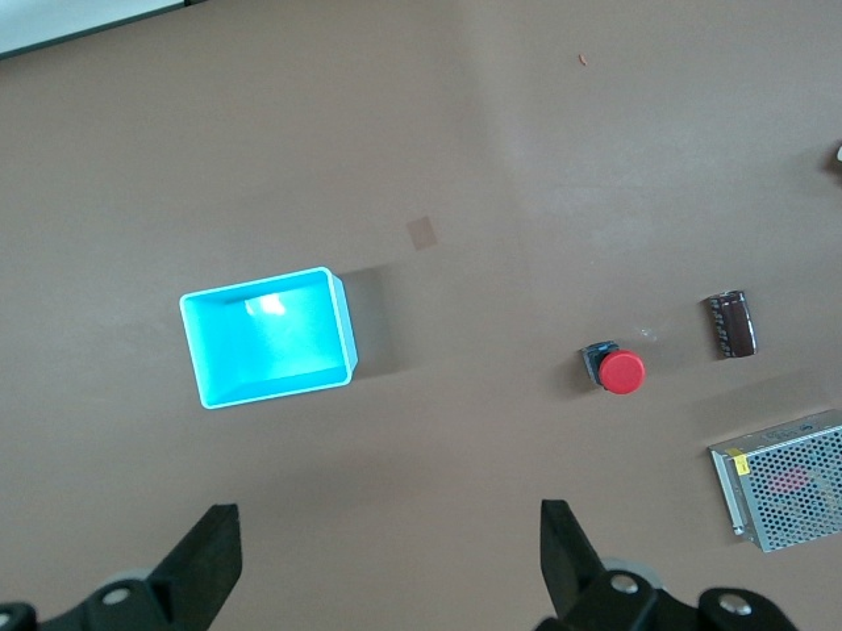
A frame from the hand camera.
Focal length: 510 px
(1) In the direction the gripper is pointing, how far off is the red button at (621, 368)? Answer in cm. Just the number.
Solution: 27.3
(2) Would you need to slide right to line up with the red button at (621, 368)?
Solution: yes
